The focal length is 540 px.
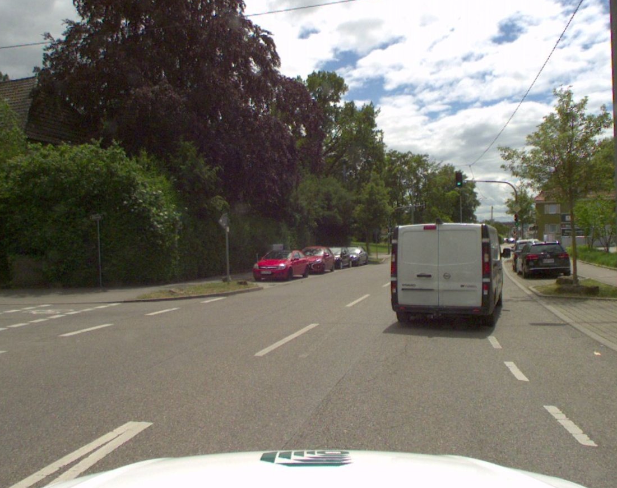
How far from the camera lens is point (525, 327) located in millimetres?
10071

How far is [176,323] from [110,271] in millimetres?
11318

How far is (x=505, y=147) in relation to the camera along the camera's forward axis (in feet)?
53.8

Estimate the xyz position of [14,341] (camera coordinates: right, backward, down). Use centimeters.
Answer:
(-550, -1003, 179)

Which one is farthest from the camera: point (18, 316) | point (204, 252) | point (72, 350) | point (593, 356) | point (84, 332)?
point (204, 252)

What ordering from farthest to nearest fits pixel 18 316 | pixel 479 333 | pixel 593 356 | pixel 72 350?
pixel 18 316 > pixel 479 333 > pixel 72 350 > pixel 593 356

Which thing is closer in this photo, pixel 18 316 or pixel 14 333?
pixel 14 333

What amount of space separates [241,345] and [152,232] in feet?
49.0

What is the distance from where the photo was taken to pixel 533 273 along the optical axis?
22292mm

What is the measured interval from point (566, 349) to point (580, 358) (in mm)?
597

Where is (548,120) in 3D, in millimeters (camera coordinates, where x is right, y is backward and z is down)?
(7420, -17008, -3786)

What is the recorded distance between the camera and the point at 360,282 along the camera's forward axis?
67.6ft

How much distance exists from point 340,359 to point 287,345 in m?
1.15

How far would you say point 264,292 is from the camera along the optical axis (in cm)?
1870

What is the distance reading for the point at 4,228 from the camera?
20964mm

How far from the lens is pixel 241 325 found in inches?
415

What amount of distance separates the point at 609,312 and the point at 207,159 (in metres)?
19.6

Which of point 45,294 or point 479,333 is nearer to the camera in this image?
point 479,333

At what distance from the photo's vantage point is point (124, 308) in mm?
15035

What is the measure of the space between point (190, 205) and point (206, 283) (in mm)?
5344

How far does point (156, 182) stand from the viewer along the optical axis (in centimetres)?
2345

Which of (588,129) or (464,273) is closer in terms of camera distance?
(464,273)

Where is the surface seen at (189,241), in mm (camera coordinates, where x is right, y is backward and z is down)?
(-5425, -24481, -103)
